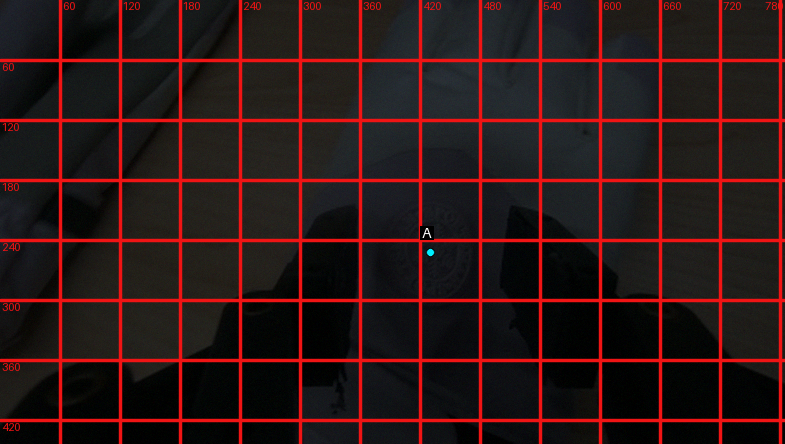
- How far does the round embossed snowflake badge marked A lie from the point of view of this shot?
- 9.9 cm.
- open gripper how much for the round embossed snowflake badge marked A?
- 2.2 cm.
